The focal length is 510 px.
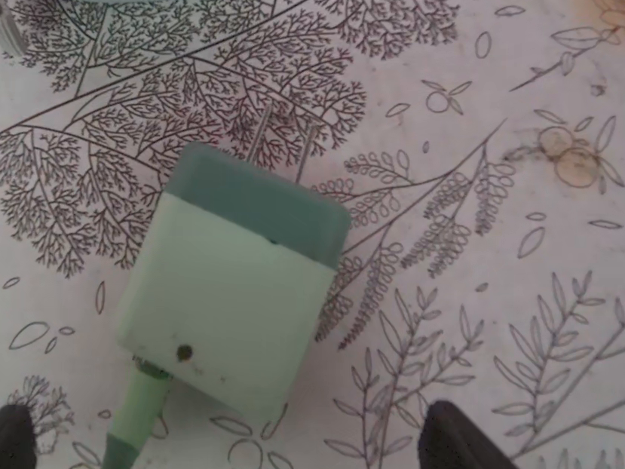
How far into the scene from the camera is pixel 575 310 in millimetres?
138

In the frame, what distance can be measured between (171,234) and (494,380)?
8.4 centimetres

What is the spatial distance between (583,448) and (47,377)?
0.129 meters

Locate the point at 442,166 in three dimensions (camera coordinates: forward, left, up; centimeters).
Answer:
(14.0, -3.3, 1.8)

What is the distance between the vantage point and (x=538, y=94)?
0.468 ft

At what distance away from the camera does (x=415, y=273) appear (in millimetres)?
137

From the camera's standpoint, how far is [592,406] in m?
0.137

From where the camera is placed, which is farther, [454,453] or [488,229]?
[488,229]

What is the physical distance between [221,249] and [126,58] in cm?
6.8

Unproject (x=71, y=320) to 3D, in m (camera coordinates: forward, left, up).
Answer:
(0.130, 0.064, -0.021)

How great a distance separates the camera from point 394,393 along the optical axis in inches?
5.29

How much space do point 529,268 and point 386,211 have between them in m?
0.036

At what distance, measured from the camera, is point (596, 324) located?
138 mm

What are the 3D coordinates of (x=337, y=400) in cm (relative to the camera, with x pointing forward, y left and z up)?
(13.3, -0.4, -3.6)

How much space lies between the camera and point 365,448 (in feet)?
0.436

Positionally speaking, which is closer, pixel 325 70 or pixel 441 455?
pixel 441 455

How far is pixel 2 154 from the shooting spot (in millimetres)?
133

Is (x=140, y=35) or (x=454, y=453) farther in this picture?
(x=140, y=35)

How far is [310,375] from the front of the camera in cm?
13.3

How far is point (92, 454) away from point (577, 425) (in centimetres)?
11.5

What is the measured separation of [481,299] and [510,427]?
27 mm
